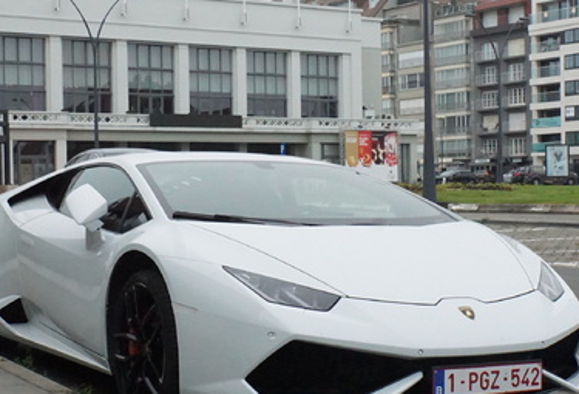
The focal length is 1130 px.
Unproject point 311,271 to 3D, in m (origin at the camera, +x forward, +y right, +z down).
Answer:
(4.87, 0.09, 0.32)

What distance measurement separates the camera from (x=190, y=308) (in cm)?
493

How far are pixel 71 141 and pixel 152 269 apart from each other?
73938 millimetres

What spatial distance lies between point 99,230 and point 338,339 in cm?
184

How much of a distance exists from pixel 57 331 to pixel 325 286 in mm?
2190

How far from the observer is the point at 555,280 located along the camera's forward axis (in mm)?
5592

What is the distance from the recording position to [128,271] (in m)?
5.53

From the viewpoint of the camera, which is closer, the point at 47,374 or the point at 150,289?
the point at 150,289

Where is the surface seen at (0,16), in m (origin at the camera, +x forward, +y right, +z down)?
(77.01, -19.77, -12.37)

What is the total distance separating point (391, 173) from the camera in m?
76.2

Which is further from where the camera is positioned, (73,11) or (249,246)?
(73,11)

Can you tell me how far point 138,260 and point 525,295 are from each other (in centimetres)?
184

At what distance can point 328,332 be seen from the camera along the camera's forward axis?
461 centimetres

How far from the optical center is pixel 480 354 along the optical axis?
4753mm

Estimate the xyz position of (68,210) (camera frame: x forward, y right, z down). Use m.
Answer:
(6.55, -1.29, 0.08)

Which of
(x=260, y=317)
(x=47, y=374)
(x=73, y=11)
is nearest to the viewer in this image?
(x=260, y=317)

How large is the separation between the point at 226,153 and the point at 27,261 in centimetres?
137

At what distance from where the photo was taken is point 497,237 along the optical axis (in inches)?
231

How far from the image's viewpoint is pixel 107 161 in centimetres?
663

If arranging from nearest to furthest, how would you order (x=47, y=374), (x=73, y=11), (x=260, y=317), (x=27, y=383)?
(x=260, y=317)
(x=27, y=383)
(x=47, y=374)
(x=73, y=11)

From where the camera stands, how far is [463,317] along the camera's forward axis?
189 inches

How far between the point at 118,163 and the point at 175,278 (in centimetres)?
158
